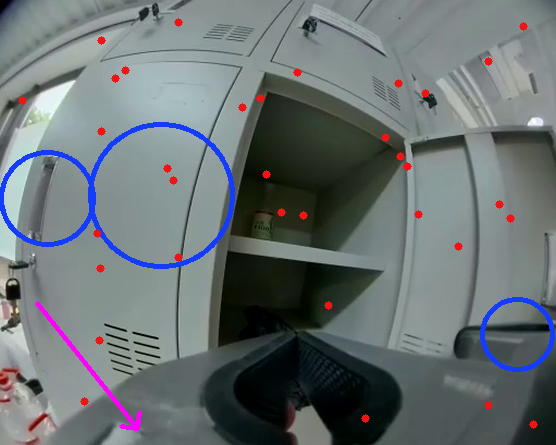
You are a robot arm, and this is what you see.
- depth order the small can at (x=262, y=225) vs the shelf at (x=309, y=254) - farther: The small can
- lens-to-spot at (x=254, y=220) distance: 492 millimetres
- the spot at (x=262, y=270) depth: 529 millimetres
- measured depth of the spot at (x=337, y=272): 383 millimetres
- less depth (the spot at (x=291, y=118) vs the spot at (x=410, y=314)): The spot at (x=410, y=314)
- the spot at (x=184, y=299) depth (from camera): 127 millimetres
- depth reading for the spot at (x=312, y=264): 516 millimetres
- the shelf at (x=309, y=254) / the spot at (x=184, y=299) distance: 165 millimetres
